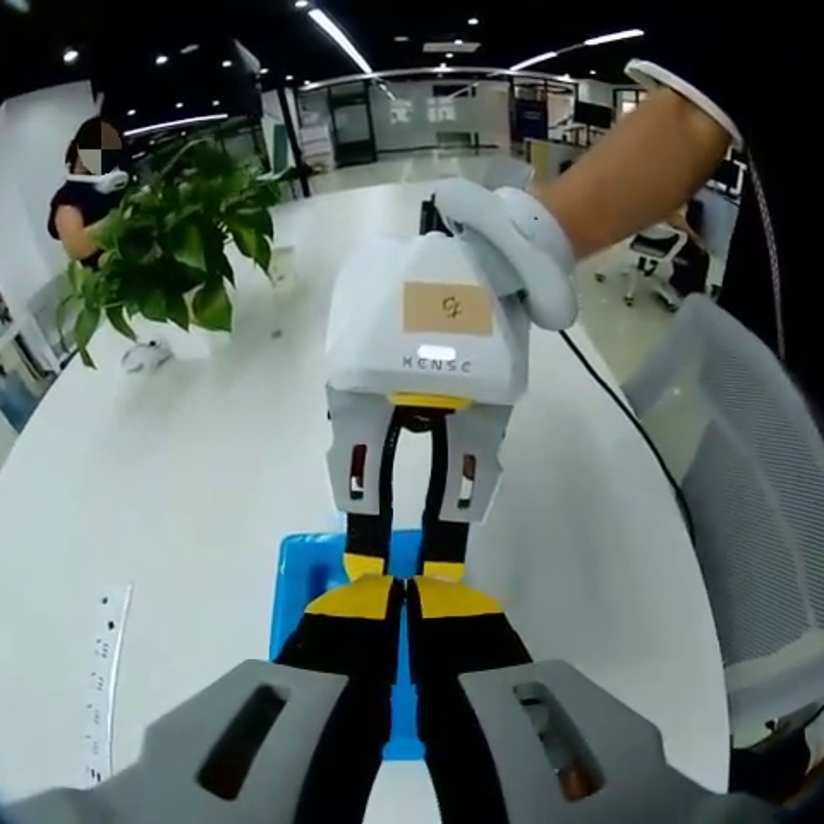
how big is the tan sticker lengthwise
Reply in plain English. 2.5 cm, roughly.
